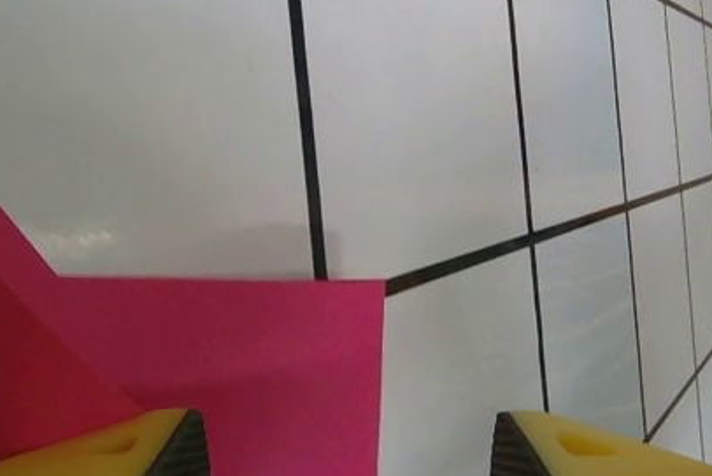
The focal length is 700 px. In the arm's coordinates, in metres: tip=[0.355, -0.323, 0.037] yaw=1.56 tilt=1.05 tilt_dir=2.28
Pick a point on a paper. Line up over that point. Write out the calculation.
Paper: at (218, 378)
Going straight down, the gripper lands at: (225, 421)
Offset right in the picture ~ -0.001 m
Offset up in the picture ~ 0.007 m
Picture right, in the arm's axes = (cos(yaw), sin(yaw)) = (cos(1.56), sin(1.56)) = (0.011, 1.000)
Picture up, in the arm's axes = (-sin(yaw), cos(yaw)) = (-1.000, 0.011)
Move = offset right * picture right + offset up * picture up = -0.001 * (0.011, 1.000) + 0.007 * (-1.000, 0.011) = (-0.007, -0.001) m
New position = tip + move = (0.355, -0.323) + (-0.007, -0.001) = (0.348, -0.324) m
Length of the move = sqrt((-0.007)**2 + (-0.001)**2) = 0.007 m
Lined up already (within 0.02 m)? 0.007 < 0.02, so yes
